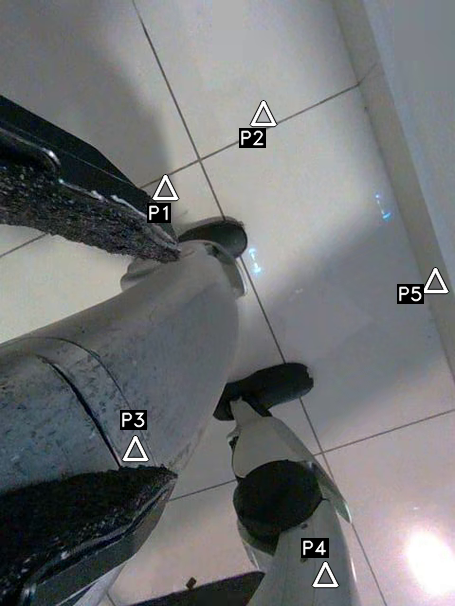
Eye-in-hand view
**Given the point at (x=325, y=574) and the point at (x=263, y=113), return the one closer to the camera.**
point at (x=325, y=574)

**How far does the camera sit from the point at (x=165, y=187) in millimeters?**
604

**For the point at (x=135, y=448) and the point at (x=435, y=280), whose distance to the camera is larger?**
point at (x=435, y=280)

